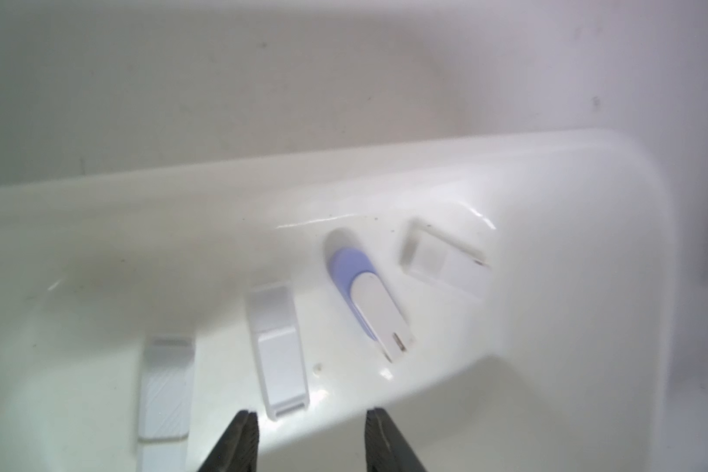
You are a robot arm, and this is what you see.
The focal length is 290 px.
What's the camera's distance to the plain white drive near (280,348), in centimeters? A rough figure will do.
13
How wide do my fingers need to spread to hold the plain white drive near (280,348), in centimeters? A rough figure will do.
2
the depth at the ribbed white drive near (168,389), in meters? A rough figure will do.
0.12
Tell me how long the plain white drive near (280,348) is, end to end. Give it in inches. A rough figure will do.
2
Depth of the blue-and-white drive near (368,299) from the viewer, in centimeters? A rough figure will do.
13
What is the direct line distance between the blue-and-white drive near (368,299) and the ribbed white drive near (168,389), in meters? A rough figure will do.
0.09
